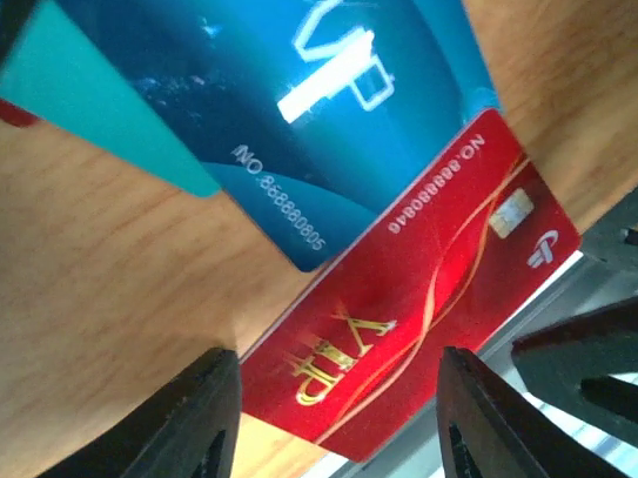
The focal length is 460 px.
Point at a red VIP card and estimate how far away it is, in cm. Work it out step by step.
Location: (477, 231)
Opposite edges: (283, 427), (537, 174)
Size in pixels = sqrt((537 - 283)^2 + (427 - 174)^2) = 359 px
True size ≈ 8.5 cm
Distance from the camera = focal length * true size / size in pixels = 460 * 8.5 / 359 = 10.9 cm
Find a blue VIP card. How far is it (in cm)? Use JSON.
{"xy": [308, 60], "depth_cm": 7.6}
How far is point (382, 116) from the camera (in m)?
0.09
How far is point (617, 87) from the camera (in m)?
0.11
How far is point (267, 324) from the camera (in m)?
0.10
